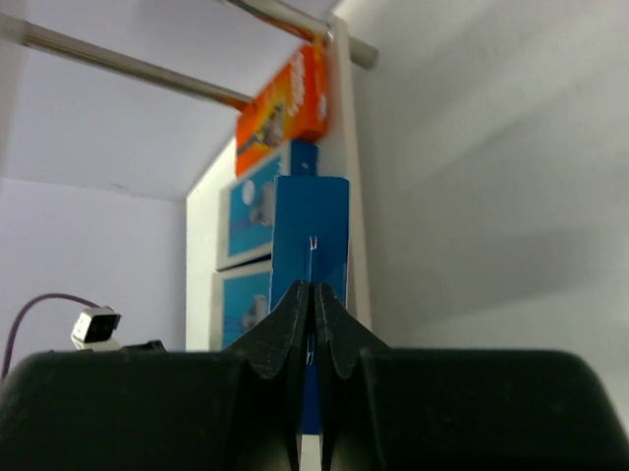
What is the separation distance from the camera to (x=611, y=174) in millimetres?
233

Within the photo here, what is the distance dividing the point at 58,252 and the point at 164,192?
28.0 centimetres

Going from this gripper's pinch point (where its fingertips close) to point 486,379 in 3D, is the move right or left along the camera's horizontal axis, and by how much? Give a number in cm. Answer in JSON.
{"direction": "right", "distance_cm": 1.7}

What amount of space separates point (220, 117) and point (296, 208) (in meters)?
0.628

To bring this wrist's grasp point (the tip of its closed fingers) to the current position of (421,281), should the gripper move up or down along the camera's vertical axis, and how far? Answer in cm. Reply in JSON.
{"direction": "down", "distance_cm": 2.3}

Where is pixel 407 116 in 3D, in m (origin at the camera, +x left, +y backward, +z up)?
(-0.095, -0.385, 0.118)

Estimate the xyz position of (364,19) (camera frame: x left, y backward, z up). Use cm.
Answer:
(-6.3, -46.9, 26.3)

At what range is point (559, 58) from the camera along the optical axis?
0.877 ft

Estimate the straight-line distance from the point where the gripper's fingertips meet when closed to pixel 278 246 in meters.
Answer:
0.026

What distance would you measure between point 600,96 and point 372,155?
0.214 meters

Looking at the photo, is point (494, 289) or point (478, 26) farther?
point (478, 26)

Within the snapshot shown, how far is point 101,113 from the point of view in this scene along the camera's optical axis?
0.696 m

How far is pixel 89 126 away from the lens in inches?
28.60

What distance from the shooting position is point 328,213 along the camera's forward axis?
17.4 centimetres

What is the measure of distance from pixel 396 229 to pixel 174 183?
73.8 centimetres

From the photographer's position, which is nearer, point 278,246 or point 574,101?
point 278,246

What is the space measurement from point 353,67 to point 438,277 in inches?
11.40

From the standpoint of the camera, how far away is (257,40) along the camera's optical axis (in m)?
0.577

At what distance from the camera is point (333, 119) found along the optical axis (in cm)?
37.4

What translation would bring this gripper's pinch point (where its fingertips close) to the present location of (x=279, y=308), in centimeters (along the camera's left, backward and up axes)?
(0.6, 4.0, -0.2)

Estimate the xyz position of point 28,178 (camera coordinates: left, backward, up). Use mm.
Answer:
(651, -875, 128)

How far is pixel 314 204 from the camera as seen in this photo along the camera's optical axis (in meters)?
0.173

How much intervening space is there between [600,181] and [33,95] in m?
0.784

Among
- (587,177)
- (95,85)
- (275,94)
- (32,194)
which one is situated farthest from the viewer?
(32,194)

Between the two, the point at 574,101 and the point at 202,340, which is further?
the point at 202,340

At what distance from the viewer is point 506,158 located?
291 mm

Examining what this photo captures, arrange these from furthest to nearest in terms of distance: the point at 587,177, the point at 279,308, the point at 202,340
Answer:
1. the point at 202,340
2. the point at 587,177
3. the point at 279,308
